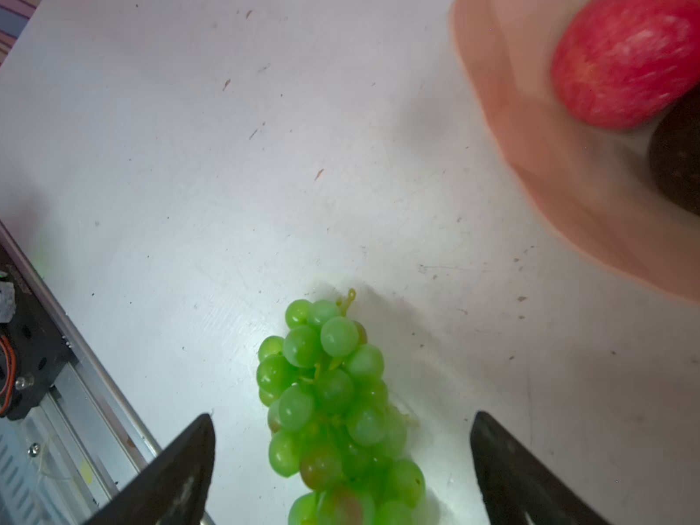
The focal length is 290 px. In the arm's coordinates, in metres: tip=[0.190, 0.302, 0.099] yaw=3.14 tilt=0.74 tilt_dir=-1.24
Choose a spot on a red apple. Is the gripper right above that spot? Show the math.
Red apple: at (636, 50)
Spot straight below the gripper: (361, 401)
Error right in the image ≈ 0.114 m
Error up in the image ≈ 0.125 m
Image right, in the arm's axes = (cos(yaw), sin(yaw)) = (cos(3.14), sin(3.14)) = (-1.000, 0.002)
Image up, in the arm's axes = (-sin(yaw), cos(yaw)) = (-0.002, -1.000)
Move = error right · image right + error up · image up = 0.114 · (-1.000, 0.002) + 0.125 · (-0.002, -1.000) = (-0.114, -0.125) m
Goal = tip + move = (0.190, 0.302) + (-0.114, -0.125) = (0.076, 0.177) m
Distance to move = √((-0.114)² + (-0.125)²) = 0.169 m
Lined up (within 0.02 m)? 0.169 ≥ 0.02, so no
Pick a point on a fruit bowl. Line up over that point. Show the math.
Fruit bowl: at (578, 166)
Spot straight below the gripper: (361, 401)
Error right in the image ≈ 0.108 m
Error up in the image ≈ 0.102 m
Image right, in the arm's axes = (cos(yaw), sin(yaw)) = (cos(3.14), sin(3.14)) = (-1.000, 0.002)
Image up, in the arm's axes = (-sin(yaw), cos(yaw)) = (-0.002, -1.000)
Move = error right · image right + error up · image up = 0.108 · (-1.000, 0.002) + 0.102 · (-0.002, -1.000) = (-0.108, -0.102) m
Goal = tip + move = (0.190, 0.302) + (-0.108, -0.102) = (0.082, 0.200) m
Distance to move = √((-0.108)² + (-0.102)²) = 0.149 m
Already lined up (within 0.02 m)? 0.149 ≥ 0.02, so no
